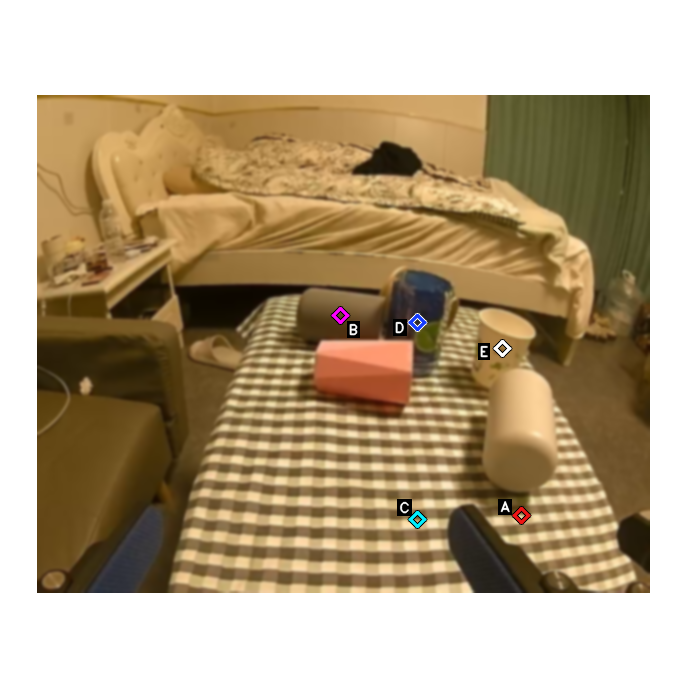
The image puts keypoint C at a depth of 24 centimetres.
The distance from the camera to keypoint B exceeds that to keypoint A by 16 centimetres.
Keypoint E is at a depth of 36 centimetres.
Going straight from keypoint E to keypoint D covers 10 centimetres.
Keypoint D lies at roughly 37 centimetres from the camera.
